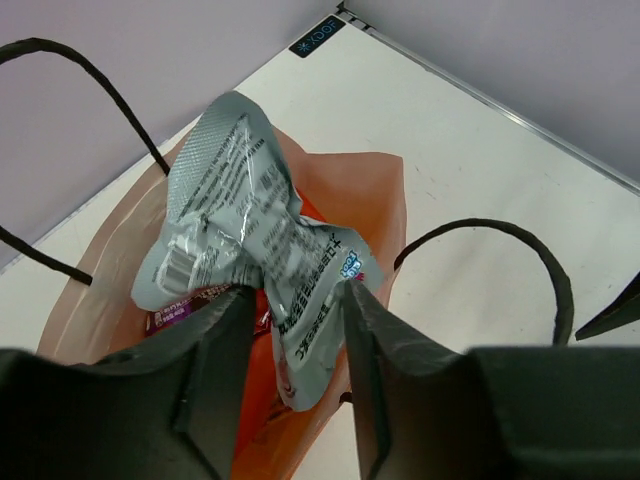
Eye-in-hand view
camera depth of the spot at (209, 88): 22.1 inches
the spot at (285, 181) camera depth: 5.5 inches
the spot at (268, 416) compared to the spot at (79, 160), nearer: The spot at (268, 416)
